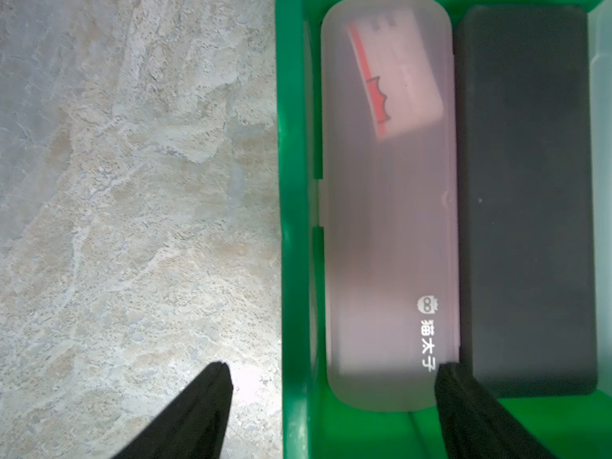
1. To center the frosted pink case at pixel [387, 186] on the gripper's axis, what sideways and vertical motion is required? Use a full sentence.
Aligning the claw with the frosted pink case at pixel [387, 186] in the gripper's frame takes 2.8 cm to the right and 4.0 cm up.
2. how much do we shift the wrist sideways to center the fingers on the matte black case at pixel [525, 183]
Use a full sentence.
Laterally, the matte black case at pixel [525, 183] lies away from the gripper tips by 10.0 cm to the right.
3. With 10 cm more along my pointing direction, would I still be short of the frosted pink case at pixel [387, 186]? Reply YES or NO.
NO
